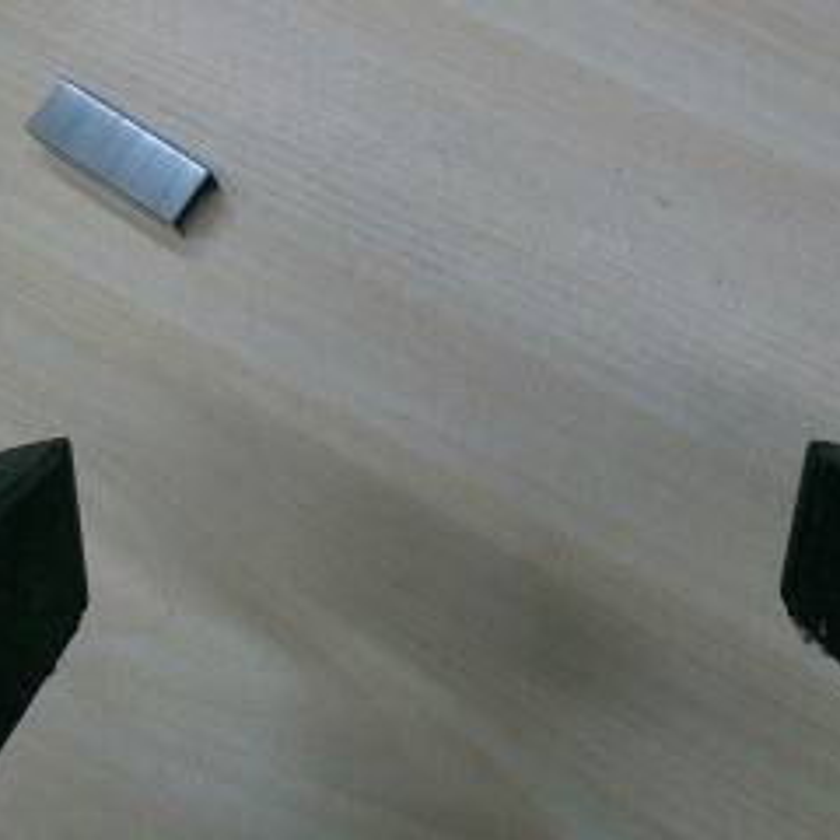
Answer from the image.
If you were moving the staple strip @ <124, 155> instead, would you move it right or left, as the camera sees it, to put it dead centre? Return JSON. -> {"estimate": "right"}
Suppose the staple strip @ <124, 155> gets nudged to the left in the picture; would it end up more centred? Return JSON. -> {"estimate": "no"}
